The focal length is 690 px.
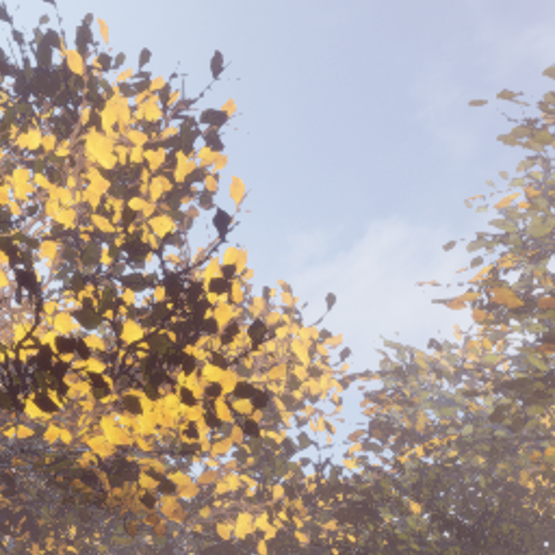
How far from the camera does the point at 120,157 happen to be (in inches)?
1131

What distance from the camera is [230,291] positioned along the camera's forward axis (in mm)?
21729

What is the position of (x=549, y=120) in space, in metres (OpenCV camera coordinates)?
(16.72, -9.52, 47.26)

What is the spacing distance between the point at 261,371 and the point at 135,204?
69.2 feet

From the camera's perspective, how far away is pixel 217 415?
21.8 meters

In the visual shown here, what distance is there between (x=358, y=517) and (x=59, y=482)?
18.4 metres

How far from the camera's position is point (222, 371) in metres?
21.5

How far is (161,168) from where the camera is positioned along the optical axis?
31824mm

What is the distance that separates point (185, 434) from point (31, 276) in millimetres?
8402

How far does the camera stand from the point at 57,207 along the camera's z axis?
93.2ft

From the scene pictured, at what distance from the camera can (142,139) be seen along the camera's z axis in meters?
26.8

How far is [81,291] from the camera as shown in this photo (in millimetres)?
21132

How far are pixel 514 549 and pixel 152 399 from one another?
2386 cm

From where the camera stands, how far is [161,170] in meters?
31.9

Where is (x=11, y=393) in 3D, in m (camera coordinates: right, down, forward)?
(-8.45, 3.69, 20.83)

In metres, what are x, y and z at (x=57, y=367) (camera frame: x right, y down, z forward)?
(-6.53, 2.68, 19.57)
